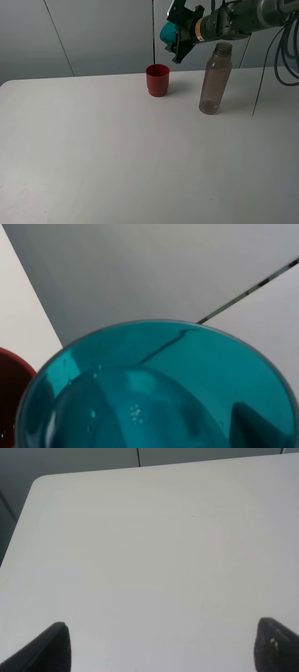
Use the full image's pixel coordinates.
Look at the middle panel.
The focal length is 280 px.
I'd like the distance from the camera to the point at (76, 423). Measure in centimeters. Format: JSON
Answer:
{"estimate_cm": 10.5}
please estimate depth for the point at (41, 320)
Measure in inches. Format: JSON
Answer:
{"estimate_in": 11.1}
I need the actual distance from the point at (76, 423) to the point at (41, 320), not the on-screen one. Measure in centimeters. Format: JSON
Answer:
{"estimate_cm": 20.0}
